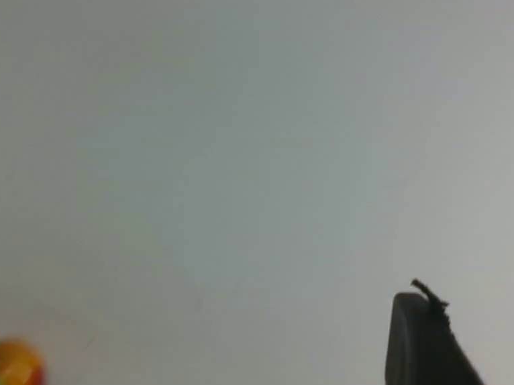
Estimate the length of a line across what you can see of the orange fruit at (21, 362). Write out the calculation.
Actual span ≈ 4.2 cm
Edges: (0, 381), (37, 350)
Span in pixels = √((37 - 0)² + (381 - 350)²) = 48 px
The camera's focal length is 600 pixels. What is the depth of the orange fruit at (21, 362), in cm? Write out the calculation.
Distance = focal length · actual span / span in pixels = 600 · 4.2 / 48 = 52.5 cm
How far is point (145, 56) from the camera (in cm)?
47.3
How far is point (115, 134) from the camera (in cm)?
49.2
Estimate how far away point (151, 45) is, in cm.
47.1
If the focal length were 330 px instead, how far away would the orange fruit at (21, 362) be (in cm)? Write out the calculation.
Distance = focal length · actual span / span in pixels = 330 · 4.2 / 48 = 28.9 cm
